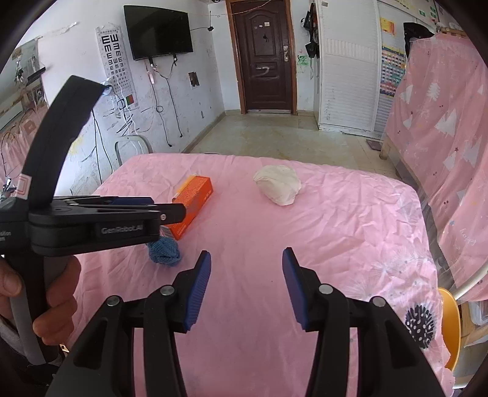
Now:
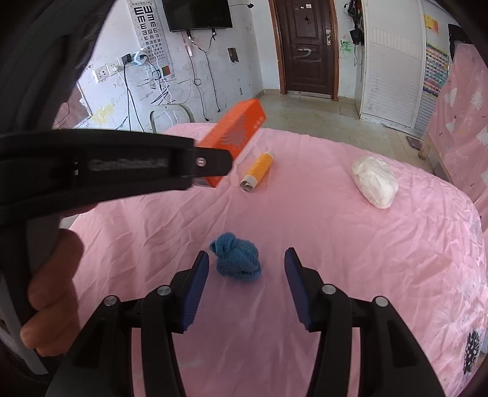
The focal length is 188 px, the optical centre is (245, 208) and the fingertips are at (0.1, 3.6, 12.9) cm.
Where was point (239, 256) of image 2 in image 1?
[159, 245]
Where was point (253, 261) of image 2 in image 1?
[172, 250]
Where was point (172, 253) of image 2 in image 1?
[126, 254]
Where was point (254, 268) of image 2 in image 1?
[173, 254]
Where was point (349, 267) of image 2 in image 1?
[247, 253]
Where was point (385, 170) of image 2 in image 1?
[282, 174]
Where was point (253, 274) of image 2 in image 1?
[171, 258]
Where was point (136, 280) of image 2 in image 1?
[102, 274]
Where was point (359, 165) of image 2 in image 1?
[255, 173]
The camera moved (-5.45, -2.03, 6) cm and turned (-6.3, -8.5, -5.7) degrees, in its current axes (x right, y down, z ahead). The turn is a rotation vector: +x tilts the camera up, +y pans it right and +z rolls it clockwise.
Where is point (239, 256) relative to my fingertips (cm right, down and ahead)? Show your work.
Same point in image 1: (159, 245)
Lens distortion: too large to triangulate
Estimated depth: about 11.7 cm
Right of the camera = (x - centre x) * depth / focal length = (239 - 245) * 11.7 / 188 = -0.4 cm
Down from the camera = (y - centre y) * depth / focal length = (256 - 208) * 11.7 / 188 = 3.0 cm
From the fingertips = (right, down, depth) - fingertips = (-0.4, 3.0, 11.7) - (0.1, 3.6, 12.9) = (-0.5, -0.6, -1.2) cm
If I closed now, would that point be between the fingertips? yes
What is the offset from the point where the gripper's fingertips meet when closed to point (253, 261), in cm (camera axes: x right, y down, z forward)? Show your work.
Same point in image 1: (172, 250)
Lens distortion: too large to triangulate
Estimated depth: about 12.0 cm
Right of the camera = (x - centre x) * depth / focal length = (253 - 245) * 12.0 / 188 = 0.5 cm
Down from the camera = (y - centre y) * depth / focal length = (261 - 208) * 12.0 / 188 = 3.4 cm
From the fingertips = (right, down, depth) - fingertips = (0.5, 3.4, 12.0) - (0.1, 3.6, 12.9) = (0.4, -0.2, -0.9) cm
If I closed now, would that point be between the fingertips? yes
